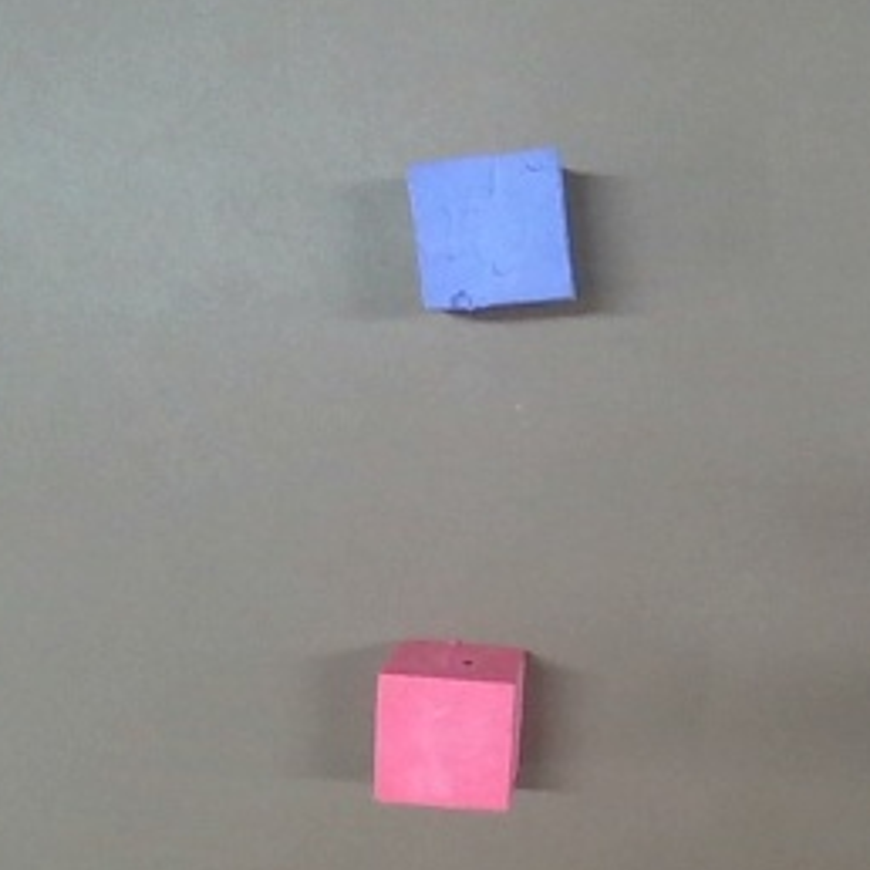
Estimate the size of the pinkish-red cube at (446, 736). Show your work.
Actual size ≈ 7.4 cm
Opposite edges: (441, 804), (454, 642)
Size in pixels = √((454 − 441)² + (804 − 642)²) = 163 px
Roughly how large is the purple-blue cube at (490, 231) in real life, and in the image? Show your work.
Actual size ≈ 6.0 cm
Opposite edges: (417, 238), (565, 224)
Size in pixels = √((565 − 417)² + (238 − 224)²) = 149 px
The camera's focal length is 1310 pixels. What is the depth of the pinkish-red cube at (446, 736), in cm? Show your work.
Depth = focal length × actual size / size in pixels = 1310 × 7.4 / 163 = 59.5 cm
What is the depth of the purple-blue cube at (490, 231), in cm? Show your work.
Depth = focal length × actual size / size in pixels = 1310 × 6.0 / 149 = 52.8 cm
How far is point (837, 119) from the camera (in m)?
0.577
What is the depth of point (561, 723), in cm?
63.0
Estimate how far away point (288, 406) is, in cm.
60.2
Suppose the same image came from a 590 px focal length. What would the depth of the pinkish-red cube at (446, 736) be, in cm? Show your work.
Depth = focal length × actual size / size in pixels = 590 × 7.4 / 163 = 26.8 cm
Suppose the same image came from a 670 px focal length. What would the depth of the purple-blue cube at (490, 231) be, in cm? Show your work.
Depth = focal length × actual size / size in pixels = 670 × 6.0 / 149 = 27.0 cm
